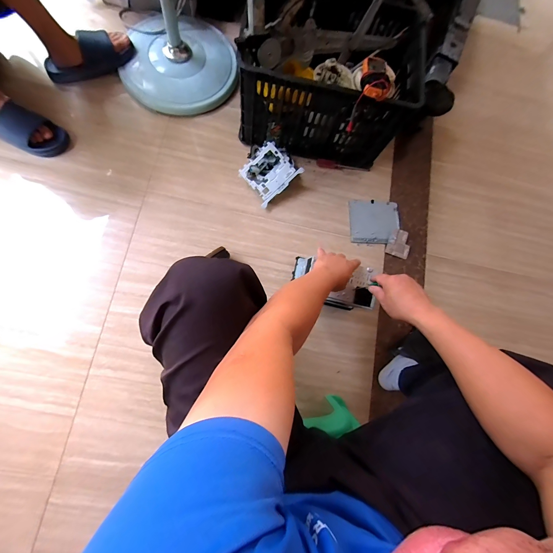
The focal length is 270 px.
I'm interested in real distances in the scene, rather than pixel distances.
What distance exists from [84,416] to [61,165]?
739 mm

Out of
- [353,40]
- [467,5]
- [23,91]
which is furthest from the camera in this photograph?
[467,5]

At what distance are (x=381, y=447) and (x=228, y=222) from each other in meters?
0.719

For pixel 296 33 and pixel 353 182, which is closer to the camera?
pixel 296 33

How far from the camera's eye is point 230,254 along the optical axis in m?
0.828

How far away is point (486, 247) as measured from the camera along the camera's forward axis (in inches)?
40.04

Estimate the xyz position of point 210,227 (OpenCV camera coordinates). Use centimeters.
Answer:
(-21.5, -16.0, 87.1)

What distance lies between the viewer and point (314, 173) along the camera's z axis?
0.924 m

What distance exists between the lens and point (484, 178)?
1133 mm

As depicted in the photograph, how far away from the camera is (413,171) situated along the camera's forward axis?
1002mm

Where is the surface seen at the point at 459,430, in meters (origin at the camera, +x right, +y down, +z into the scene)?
(0.289, 0.243, 0.422)

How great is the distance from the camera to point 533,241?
42.53 inches

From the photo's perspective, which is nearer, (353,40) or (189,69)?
(353,40)

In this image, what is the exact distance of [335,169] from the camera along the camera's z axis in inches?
37.21

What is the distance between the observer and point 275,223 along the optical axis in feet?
2.903

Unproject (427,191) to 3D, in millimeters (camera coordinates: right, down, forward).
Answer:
(561, -315, 990)

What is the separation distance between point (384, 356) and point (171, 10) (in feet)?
3.983

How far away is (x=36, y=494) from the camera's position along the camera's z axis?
660 millimetres

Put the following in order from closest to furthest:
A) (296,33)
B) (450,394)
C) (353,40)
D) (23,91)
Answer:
1. (450,394)
2. (296,33)
3. (353,40)
4. (23,91)

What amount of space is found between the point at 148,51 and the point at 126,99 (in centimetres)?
18.5

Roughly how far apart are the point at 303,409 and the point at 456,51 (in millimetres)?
1337

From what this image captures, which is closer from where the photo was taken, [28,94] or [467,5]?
[28,94]

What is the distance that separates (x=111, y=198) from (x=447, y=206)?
1.180 metres
